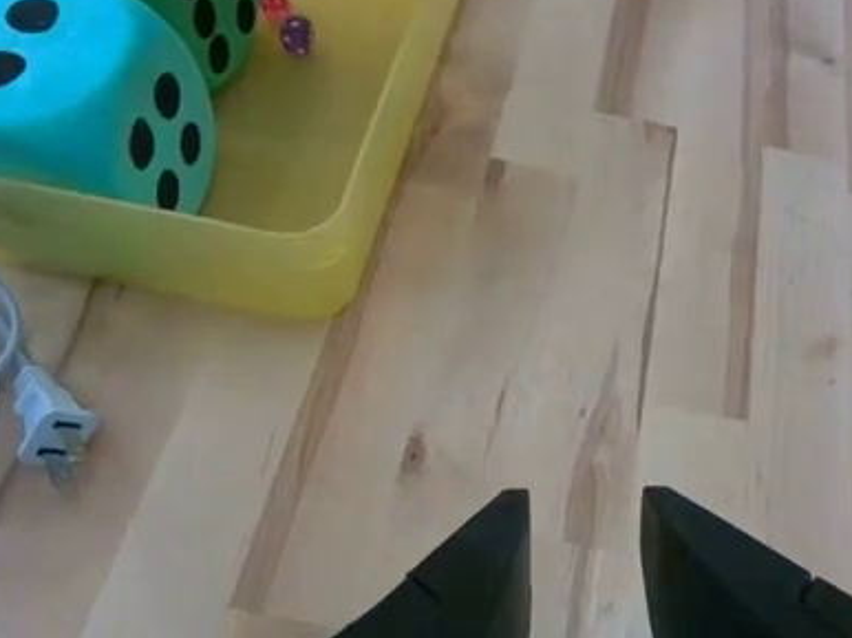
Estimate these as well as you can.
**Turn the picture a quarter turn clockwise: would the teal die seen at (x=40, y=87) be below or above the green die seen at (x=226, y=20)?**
Above.

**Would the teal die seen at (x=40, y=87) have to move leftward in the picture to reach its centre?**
No.

